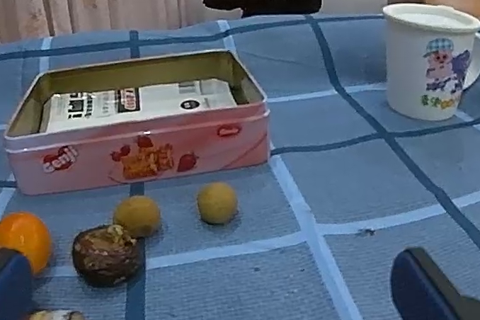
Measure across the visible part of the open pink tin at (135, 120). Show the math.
Actual size ≈ 19.4 cm
Endpoints: (4, 138), (267, 103)
Apparent size = √((267 − 4)² + (138 − 103)²) = 265 px
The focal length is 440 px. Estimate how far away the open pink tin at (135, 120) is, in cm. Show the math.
Distance from the camera = focal length × actual size ÷ apparent size = 440 × 19.4 ÷ 265 = 32.2 cm
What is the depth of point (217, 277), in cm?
22.7
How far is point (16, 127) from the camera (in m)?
0.331
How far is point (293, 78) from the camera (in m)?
0.460
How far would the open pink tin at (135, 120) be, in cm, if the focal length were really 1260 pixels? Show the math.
Distance from the camera = focal length × actual size ÷ apparent size = 1260 × 19.4 ÷ 265 = 92.2 cm
